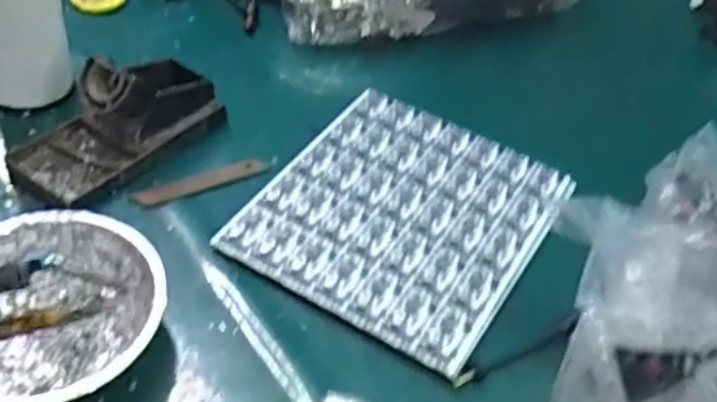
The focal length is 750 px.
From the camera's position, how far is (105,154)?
53.6cm

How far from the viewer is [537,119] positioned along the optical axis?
71.2 centimetres

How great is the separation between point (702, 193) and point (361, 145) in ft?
0.77

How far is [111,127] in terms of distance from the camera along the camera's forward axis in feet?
1.73

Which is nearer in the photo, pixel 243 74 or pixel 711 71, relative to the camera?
pixel 243 74

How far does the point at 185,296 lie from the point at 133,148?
0.13 meters

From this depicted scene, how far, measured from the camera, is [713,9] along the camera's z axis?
738 mm

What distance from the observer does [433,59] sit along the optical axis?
0.68m

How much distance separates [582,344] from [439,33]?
1.181 ft

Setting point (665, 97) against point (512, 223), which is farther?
point (665, 97)

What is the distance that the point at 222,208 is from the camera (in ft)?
1.71

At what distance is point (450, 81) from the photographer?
2.278 feet

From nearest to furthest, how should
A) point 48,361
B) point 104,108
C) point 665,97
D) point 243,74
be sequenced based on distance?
point 48,361, point 104,108, point 243,74, point 665,97

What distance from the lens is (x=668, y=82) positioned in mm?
711

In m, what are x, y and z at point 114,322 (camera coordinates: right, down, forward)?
(-0.144, 0.072, 0.441)

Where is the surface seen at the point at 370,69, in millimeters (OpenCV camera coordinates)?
(11, -119, 671)

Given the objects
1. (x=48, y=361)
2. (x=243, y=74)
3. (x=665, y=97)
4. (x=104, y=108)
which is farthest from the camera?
(x=665, y=97)

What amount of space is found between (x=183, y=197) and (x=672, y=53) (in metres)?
0.49

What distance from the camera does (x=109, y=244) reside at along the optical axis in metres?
0.44

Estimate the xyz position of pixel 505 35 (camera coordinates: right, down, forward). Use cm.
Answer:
(13.7, -15.4, 69.4)

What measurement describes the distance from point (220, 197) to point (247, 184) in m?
0.02

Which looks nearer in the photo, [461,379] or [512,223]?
[461,379]

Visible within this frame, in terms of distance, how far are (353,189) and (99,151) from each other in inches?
7.37
